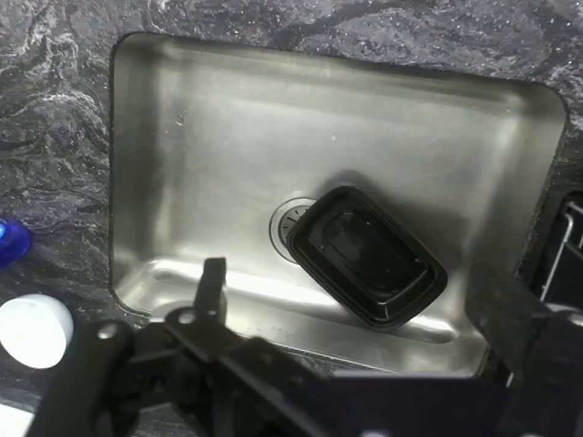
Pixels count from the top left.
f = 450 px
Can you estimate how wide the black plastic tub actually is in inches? 5.7
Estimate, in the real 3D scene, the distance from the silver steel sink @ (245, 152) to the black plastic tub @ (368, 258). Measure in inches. 10.1
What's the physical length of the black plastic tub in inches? 8.9
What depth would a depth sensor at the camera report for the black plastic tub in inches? 27.7
